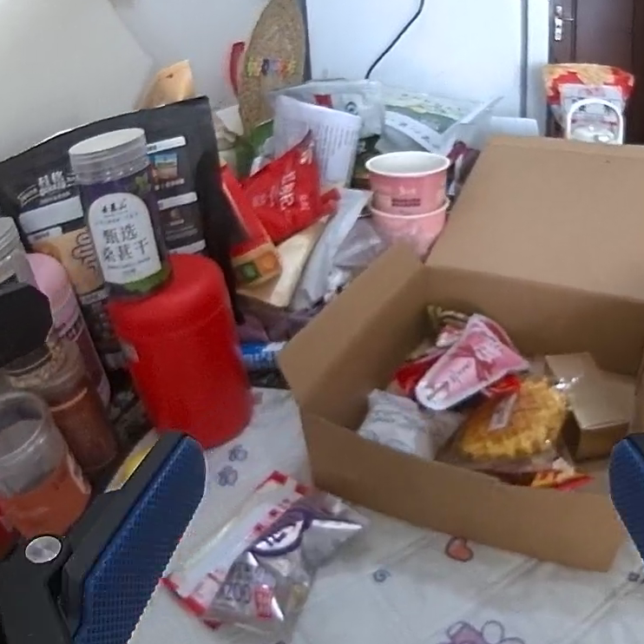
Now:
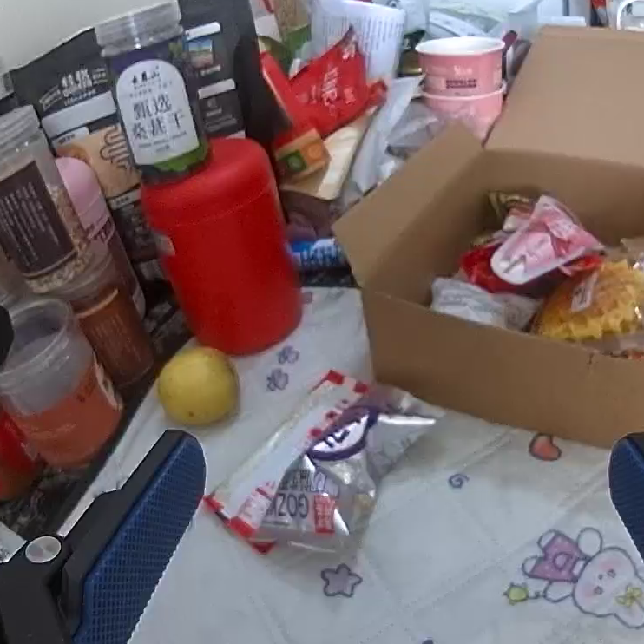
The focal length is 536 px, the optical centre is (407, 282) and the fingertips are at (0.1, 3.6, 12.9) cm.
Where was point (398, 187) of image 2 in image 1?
[339, 312]
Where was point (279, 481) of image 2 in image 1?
[227, 570]
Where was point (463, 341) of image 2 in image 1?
[386, 463]
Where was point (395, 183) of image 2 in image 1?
[336, 308]
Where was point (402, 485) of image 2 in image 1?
[332, 577]
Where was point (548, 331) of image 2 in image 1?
[468, 446]
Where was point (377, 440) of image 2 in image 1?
[310, 540]
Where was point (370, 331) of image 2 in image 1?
[308, 443]
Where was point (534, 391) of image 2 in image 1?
[448, 504]
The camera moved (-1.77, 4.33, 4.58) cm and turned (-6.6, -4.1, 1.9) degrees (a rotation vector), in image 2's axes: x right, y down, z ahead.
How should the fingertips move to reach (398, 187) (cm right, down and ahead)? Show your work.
In image 1: (339, 312)
Lens distortion: small
With the camera's turn undone = (339, 312) rotated by (6.6, 4.1, -1.9) degrees = (378, 252)
Disparity in y = 252 - 187 = 65 px
Pixels from centre = 252 - 282 = -30 px
Depth = (focal length * move down - pixels from centre * move ahead) / disparity = (536 * 4.33 - (-30) * 4.58) / 65 = (2320.88 - (-137.4)) / 65 = 2458.28 / 65 = 37.8 cm
Right of the camera = (x - centre x) * depth / focal length = (398 - 407) * 37.8 / 536 = -0.6 cm
Down from the camera = (y - centre y) * depth / focal length = (187 - 282) * 37.8 / 536 = -6.7 cm
Offset = (right, down, depth) - fingertips = (-0.6, -6.7, 37.8) - (0.1, 3.6, 12.9) = (-0.7, -10.3, 24.9) cm
Is that point where the fingertips would close? no
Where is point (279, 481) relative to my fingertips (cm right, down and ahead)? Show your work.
In image 1: (227, 570)
Lens distortion: too large to triangulate
Estimated depth ~ 29.9 cm
Right of the camera ~ -7.7 cm
Down from the camera ~ 11.9 cm
Offset = (right, down, depth) - fingertips = (-7.7, 11.9, 29.9) - (0.1, 3.6, 12.9) = (-7.8, 8.3, 17.0) cm
Is that point where the fingertips would close? no
